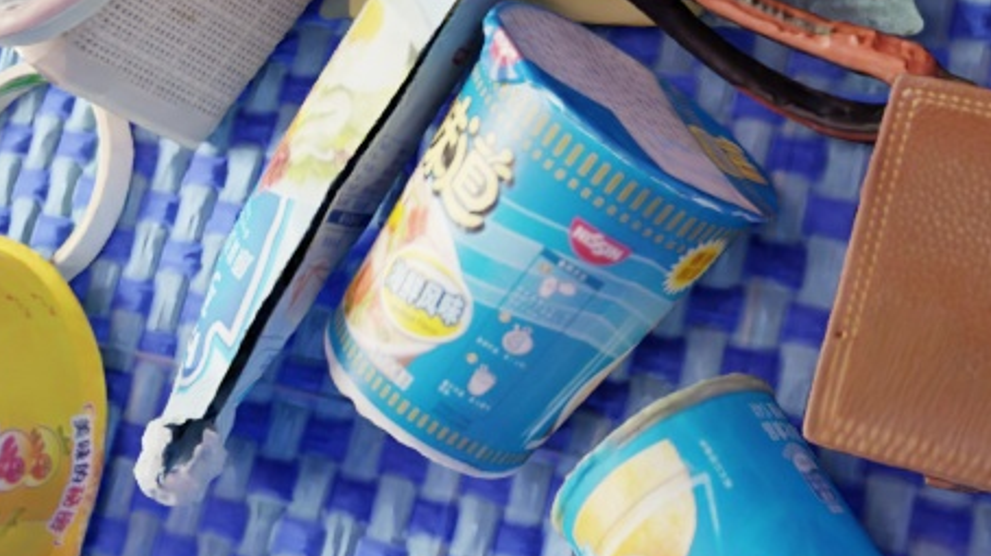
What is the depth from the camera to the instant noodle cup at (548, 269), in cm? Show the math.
Edges: (653, 74), (406, 446)
Physical span across the line of sight ≈ 12.7 cm
Span in pixels = √((653 - 406)² + (446 - 74)²) = 447 px
Focal length ≈ 2000 px
Depth = focal length · physical span / span in pixels = 2000 · 12.7 / 447 = 56.8 cm
